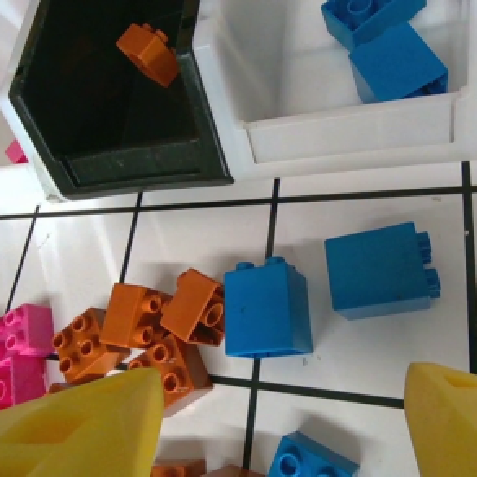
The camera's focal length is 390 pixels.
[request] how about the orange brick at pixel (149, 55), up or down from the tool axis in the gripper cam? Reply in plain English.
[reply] The answer is up.
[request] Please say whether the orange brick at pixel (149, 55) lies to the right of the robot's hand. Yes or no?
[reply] no
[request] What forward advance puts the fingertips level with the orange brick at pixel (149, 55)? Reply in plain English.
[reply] Close to 22.0 centimetres.
